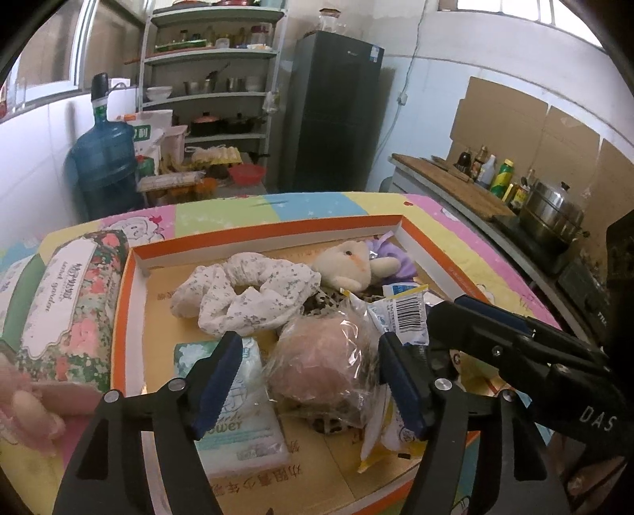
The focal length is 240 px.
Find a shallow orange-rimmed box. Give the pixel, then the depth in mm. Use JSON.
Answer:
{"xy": [125, 317], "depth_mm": 134}

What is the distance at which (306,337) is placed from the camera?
108 millimetres

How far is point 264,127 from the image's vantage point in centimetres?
163.0

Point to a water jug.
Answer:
(103,166)

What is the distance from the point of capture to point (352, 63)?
1.261m

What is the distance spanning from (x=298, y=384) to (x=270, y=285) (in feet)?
0.247

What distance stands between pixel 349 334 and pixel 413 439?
70 millimetres

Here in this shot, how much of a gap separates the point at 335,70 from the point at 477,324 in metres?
1.872

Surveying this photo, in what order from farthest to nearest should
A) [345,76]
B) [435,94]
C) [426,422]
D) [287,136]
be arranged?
[287,136] → [345,76] → [435,94] → [426,422]

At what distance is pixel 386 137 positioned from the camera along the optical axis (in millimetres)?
1765

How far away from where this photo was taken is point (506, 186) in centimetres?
92.0

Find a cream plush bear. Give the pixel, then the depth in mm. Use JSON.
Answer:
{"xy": [348, 266], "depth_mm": 186}

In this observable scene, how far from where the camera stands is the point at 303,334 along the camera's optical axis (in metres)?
0.111

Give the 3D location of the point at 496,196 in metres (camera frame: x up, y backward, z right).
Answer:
(0.393, -0.968, 0.962)

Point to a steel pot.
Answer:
(550, 214)

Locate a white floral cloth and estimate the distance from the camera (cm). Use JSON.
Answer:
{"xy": [245, 293], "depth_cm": 14.9}

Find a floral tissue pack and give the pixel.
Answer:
(67, 305)

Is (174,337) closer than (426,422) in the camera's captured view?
No

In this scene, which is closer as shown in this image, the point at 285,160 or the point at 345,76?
the point at 345,76

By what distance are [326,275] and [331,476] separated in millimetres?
140

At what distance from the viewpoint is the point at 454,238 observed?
341 mm

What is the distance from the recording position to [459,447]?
4.5cm

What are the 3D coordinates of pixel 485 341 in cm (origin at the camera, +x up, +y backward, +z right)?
(-3.1, -8.5, 7.6)
